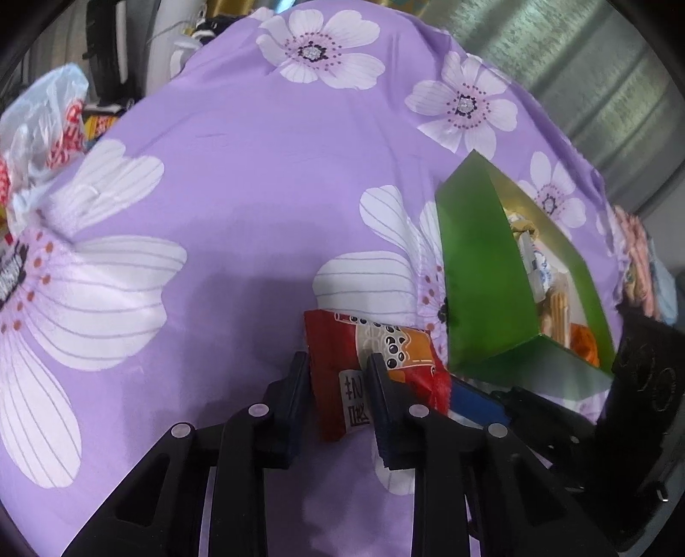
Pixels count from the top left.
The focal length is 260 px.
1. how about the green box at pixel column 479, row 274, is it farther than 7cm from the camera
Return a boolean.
True
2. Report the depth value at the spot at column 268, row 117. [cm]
19.5
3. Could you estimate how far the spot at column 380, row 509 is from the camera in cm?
9.5
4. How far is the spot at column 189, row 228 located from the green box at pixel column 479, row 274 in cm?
17.7
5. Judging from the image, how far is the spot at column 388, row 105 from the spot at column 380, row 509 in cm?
52.0
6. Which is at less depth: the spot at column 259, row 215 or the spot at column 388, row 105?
spot at column 259, row 215
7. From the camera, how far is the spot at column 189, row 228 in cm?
11.9
